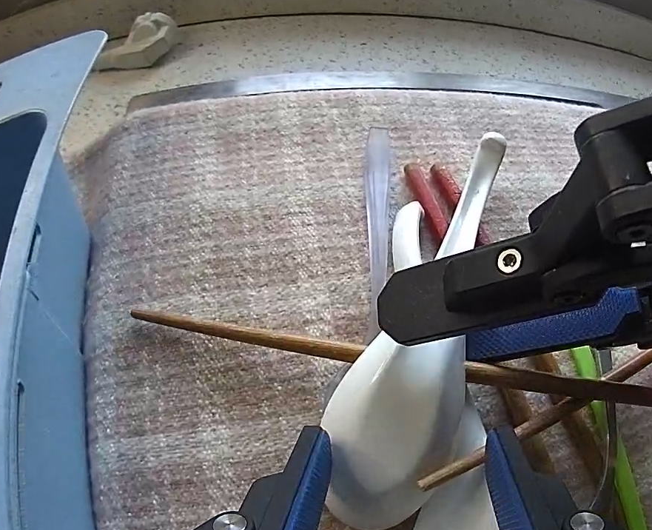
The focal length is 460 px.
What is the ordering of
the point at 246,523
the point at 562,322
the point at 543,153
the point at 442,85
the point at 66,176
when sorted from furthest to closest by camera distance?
1. the point at 442,85
2. the point at 543,153
3. the point at 66,176
4. the point at 562,322
5. the point at 246,523

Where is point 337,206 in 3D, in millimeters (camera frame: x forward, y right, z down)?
(187, 5, -24)

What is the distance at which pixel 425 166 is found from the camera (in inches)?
8.01

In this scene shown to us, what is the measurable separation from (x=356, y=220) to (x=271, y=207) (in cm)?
3.5

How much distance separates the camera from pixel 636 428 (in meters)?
0.14

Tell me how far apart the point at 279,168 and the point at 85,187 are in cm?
10.1

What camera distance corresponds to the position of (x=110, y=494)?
0.13 metres

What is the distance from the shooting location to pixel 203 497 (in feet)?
0.41

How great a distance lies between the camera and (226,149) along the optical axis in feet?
0.67

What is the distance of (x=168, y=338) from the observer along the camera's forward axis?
15.4 cm

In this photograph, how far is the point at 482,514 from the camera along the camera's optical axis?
0.11 m

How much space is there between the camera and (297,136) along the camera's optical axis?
0.688ft

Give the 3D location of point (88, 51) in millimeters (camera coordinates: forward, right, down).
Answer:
(167, -109, -96)

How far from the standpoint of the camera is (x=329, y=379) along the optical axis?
14.9cm

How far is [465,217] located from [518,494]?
0.11 metres

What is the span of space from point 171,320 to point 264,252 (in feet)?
0.14

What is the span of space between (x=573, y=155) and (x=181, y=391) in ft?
0.72

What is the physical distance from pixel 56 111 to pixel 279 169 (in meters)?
0.10

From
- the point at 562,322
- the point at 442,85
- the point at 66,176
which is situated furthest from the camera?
the point at 442,85

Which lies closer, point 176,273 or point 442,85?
point 176,273

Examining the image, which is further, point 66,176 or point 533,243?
point 66,176

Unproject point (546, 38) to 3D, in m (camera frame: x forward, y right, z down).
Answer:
(0.363, 0.198, -0.226)

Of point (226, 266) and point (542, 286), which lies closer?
point (542, 286)
